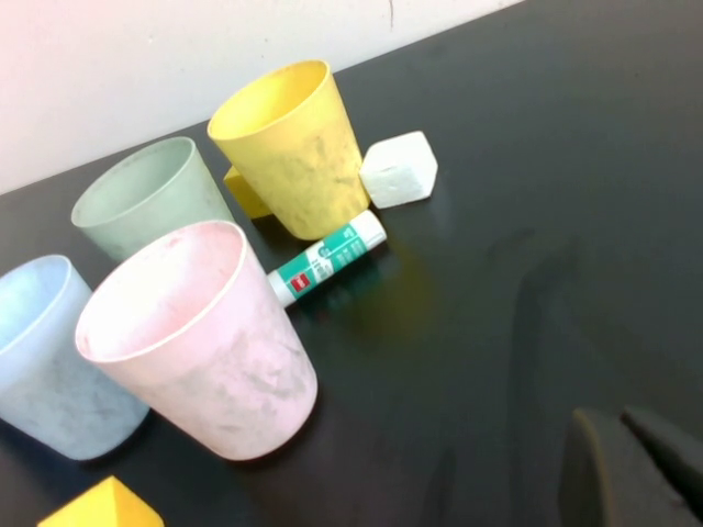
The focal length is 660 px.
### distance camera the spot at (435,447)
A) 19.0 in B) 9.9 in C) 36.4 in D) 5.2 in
B

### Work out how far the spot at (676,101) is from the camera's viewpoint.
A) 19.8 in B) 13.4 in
B

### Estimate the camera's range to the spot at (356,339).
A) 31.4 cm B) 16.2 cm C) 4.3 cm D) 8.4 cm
A

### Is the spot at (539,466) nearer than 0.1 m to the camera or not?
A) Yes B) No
B

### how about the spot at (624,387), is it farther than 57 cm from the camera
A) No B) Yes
A

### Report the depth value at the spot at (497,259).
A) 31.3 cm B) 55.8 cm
A

